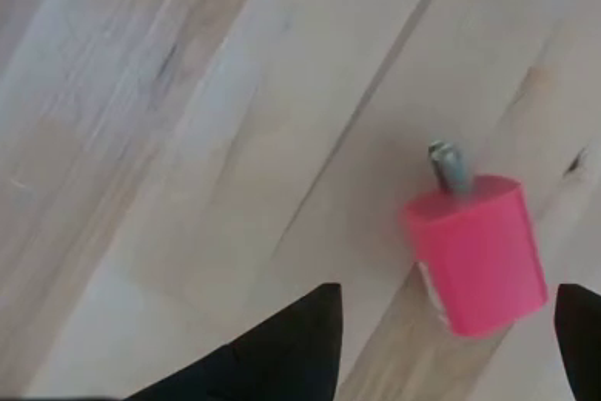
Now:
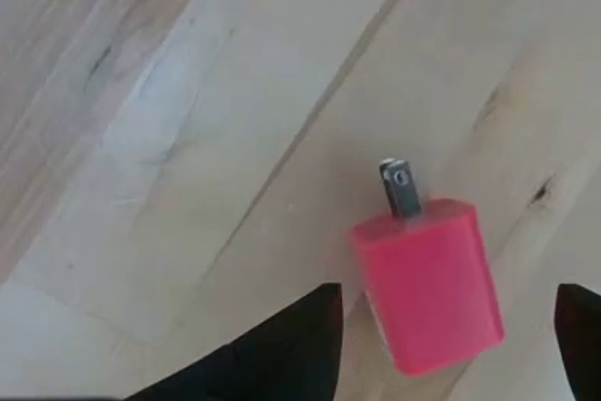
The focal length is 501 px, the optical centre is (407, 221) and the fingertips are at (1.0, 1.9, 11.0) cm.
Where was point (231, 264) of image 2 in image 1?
[296, 242]
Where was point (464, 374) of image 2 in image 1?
[506, 336]
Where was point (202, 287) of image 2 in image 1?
[270, 265]
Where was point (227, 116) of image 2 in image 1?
[284, 107]
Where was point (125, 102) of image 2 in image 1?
[191, 99]
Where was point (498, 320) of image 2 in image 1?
[542, 284]
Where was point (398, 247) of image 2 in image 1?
[450, 223]
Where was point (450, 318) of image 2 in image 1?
[502, 285]
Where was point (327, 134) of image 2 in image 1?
[378, 118]
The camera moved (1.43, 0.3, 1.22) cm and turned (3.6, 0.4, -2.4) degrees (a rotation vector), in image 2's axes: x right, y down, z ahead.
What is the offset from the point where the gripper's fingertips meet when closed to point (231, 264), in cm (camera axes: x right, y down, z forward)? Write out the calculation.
Same point in image 1: (296, 242)
Lens distortion: small
With the camera's turn undone = (296, 242) rotated by (-3.6, -0.4, 2.4) degrees = (290, 269)
Parallax in x = 290 - 231 = 59 px
Pixels from centre = 290 - 407 = -117 px
Depth = (focal length * move right - pixels from centre * move ahead) / parallax = (501 * 1.43 - (-117) * 1.22) / 59 = (716.43 - (-142.74)) / 59 = 859.17 / 59 = 14.6 cm
Right of the camera = (x - centre x) * depth / focal length = (231 - 407) * 14.6 / 501 = -5.1 cm
Down from the camera = (y - centre y) * depth / focal length = (264 - 221) * 14.6 / 501 = 1.3 cm
Offset = (right, down, depth) - fingertips = (-5.1, 1.3, 14.6) - (1.0, 1.9, 11.0) = (-6.1, -0.6, 3.6) cm
Between the fingers? no
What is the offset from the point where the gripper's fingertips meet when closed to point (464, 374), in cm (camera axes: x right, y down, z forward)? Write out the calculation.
Same point in image 1: (506, 336)
Lens distortion: small
With the camera's turn undone = (506, 336) rotated by (-3.6, -0.4, 2.4) degrees = (498, 374)
Parallax in x = 498 - 464 = 34 px
Pixels from centre = 498 - 407 = 91 px
Depth = (focal length * move right - pixels from centre * move ahead) / parallax = (501 * 1.43 - 91 * 1.22) / 34 = (716.43 - 111.02) / 34 = 605.41 / 34 = 17.8 cm
Right of the camera = (x - centre x) * depth / focal length = (464 - 407) * 17.8 / 501 = 2.0 cm
Down from the camera = (y - centre y) * depth / focal length = (374 - 221) * 17.8 / 501 = 5.4 cm
Offset = (right, down, depth) - fingertips = (2.0, 5.4, 17.8) - (1.0, 1.9, 11.0) = (1.0, 3.5, 6.8) cm
Between the fingers? no
